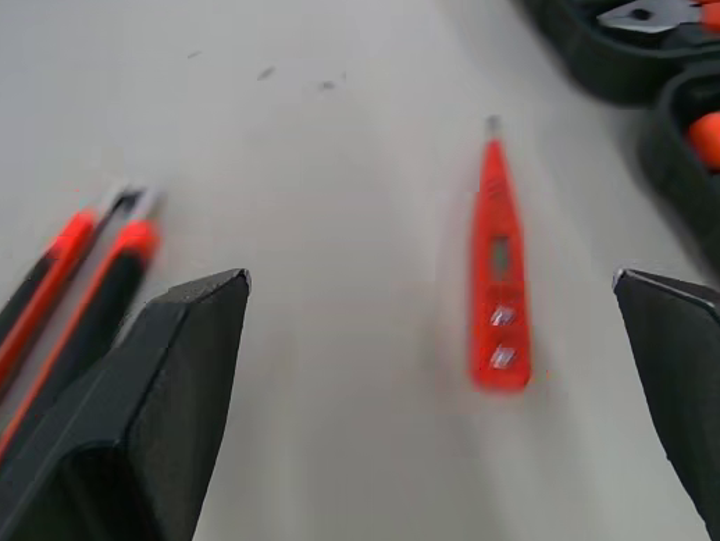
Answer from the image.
Camera-wise, the point at 644,308 or the point at 331,508, which is closer?
the point at 644,308
From the camera, how far is the point at 121,287 in meters?
0.173 m
Report the depth value at the point at 487,209. [meters]
0.192 m
How far from the camera would you say the point at 370,110 is in meters?
0.227 m
